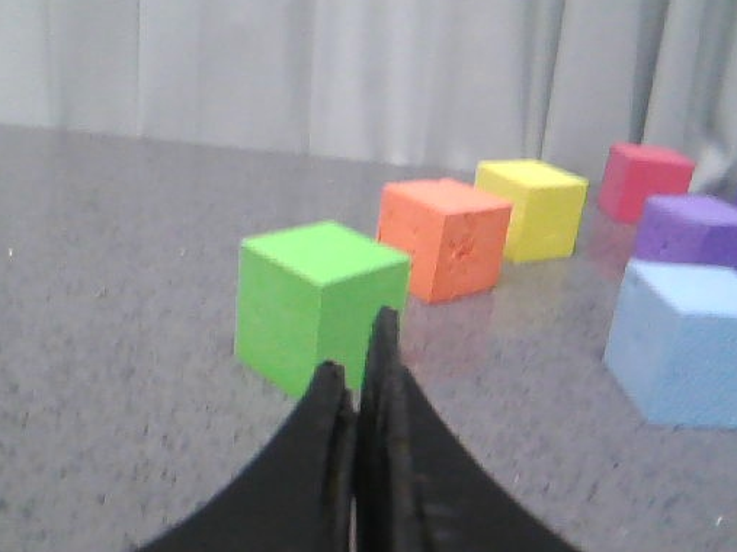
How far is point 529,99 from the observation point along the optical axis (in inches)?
30.55

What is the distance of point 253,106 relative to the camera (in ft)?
2.514

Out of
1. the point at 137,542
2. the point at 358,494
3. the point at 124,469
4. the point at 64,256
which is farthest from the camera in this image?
the point at 64,256

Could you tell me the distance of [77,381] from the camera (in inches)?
13.07

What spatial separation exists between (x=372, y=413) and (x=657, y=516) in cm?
22.2

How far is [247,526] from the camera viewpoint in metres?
0.071

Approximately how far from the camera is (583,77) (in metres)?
0.752

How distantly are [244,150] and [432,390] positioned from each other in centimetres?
48.9

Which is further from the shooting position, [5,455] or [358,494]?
[5,455]

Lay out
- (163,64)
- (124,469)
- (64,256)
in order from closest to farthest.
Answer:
(124,469), (64,256), (163,64)

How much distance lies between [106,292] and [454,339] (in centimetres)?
20.4

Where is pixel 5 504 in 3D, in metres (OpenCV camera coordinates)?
(-0.128, 0.080, 0.256)

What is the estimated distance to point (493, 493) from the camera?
8.1 centimetres

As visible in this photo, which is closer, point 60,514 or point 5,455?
point 60,514

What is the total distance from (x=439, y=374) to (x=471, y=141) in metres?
0.469

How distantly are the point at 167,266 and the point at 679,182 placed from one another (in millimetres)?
462

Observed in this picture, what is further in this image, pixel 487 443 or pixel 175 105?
pixel 175 105

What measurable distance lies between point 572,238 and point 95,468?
39.9 cm

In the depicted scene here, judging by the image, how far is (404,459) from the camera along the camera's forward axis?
8.6 centimetres

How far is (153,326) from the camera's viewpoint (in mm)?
388

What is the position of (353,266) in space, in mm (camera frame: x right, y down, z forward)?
(-7, -4, 330)

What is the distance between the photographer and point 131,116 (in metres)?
0.768

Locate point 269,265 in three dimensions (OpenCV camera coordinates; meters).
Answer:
(-0.046, -0.005, 0.330)
